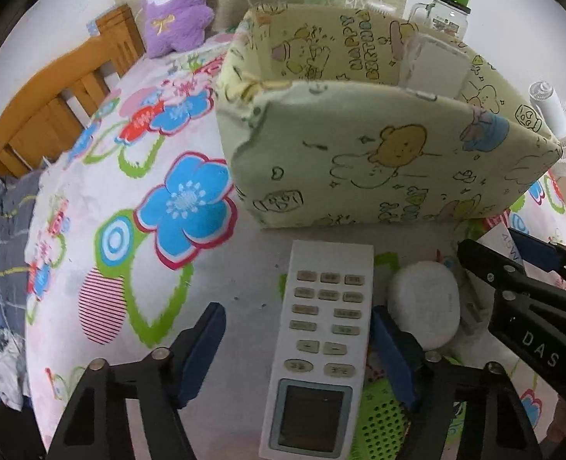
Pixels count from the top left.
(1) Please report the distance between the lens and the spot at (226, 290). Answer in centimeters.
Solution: About 13.6 centimetres.
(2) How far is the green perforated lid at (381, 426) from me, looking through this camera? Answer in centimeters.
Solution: About 9.0 centimetres.
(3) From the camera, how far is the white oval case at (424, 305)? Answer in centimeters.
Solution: About 10.7 centimetres.
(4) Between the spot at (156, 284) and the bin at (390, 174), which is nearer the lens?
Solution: The bin at (390, 174).
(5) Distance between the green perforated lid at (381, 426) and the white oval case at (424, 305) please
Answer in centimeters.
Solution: About 7.4 centimetres.
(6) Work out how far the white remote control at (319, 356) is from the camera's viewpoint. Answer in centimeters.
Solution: About 9.7 centimetres.
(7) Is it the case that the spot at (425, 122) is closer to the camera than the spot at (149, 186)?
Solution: Yep.
